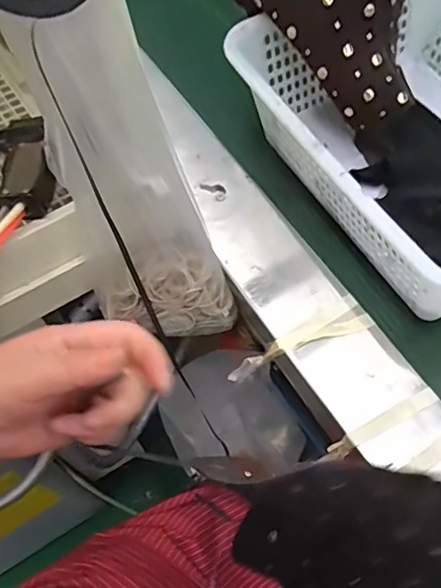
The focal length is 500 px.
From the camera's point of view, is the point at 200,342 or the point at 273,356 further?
the point at 200,342

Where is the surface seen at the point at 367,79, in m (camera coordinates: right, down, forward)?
(0.155, -0.212, 0.571)

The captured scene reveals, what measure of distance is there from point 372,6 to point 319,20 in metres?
0.052

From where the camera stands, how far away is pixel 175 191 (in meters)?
0.471

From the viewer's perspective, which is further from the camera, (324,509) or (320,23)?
(320,23)

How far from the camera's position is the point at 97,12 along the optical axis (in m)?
0.369

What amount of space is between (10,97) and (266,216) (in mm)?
326

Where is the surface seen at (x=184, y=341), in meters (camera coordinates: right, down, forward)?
(-0.053, 0.078, 0.755)

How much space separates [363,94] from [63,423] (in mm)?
468

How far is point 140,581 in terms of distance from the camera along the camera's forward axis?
436 mm

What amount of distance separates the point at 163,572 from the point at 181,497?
123mm

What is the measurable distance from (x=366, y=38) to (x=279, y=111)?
13.4cm

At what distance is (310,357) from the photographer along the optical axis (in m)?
0.445

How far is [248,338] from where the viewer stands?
1.994 ft

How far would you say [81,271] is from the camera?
19.50 inches

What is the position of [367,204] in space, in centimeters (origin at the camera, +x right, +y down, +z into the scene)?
(13.2, -7.4, 46.3)

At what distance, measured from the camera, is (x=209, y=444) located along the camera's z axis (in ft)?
2.288

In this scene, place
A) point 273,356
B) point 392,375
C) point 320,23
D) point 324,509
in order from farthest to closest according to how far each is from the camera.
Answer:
point 320,23 → point 273,356 → point 392,375 → point 324,509

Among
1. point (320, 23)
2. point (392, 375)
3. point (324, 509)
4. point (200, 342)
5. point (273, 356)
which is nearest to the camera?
point (324, 509)

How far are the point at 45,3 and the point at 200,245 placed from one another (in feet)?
0.695

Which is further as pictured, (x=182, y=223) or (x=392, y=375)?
(x=182, y=223)

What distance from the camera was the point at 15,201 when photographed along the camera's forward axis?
1.488 ft

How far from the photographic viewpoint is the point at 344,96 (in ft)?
1.921
